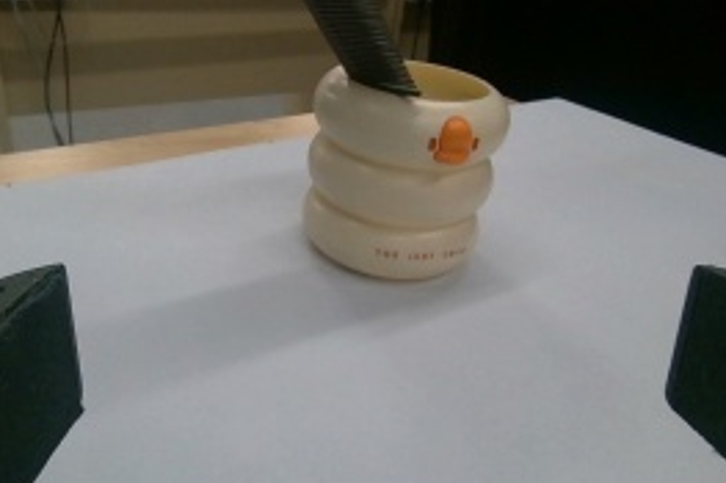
* **the cream holder at column 404, row 166_width:** 9.5 cm
* **range to the cream holder at column 404, row 166:** 29.2 cm
